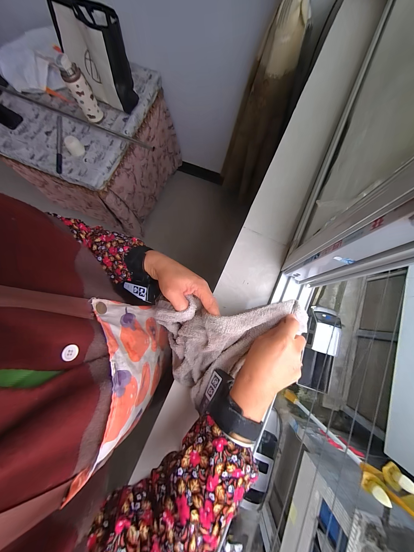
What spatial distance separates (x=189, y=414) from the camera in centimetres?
34.5

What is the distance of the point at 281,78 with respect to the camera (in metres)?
0.747

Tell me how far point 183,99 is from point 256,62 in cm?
42.0

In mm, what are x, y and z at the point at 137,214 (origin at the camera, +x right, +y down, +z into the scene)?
(-456, -406, 1288)

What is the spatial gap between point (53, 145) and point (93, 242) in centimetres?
90.7

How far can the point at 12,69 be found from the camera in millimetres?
866

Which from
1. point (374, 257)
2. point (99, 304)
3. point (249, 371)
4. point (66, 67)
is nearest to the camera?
point (374, 257)

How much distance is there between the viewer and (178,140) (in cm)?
139.3

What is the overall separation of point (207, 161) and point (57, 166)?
3.116 feet

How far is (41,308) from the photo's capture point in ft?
0.578

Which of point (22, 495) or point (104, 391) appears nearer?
point (22, 495)

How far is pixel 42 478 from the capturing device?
151mm

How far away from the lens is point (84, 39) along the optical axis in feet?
2.461

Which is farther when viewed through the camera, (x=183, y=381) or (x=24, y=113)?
(x=24, y=113)

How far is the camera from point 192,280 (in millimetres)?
301

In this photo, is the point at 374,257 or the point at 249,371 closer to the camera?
the point at 374,257

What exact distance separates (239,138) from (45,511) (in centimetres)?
132.6

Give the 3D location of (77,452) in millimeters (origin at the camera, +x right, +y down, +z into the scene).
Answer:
(-117, 159, 177)

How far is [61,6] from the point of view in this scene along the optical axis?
2.386ft

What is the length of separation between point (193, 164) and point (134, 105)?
64.8cm

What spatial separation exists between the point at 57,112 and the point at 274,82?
98.7 centimetres

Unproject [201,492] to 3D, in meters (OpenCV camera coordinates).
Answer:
(-0.007, 0.242, 0.220)

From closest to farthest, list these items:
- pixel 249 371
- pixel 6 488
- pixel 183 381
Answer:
pixel 6 488
pixel 249 371
pixel 183 381
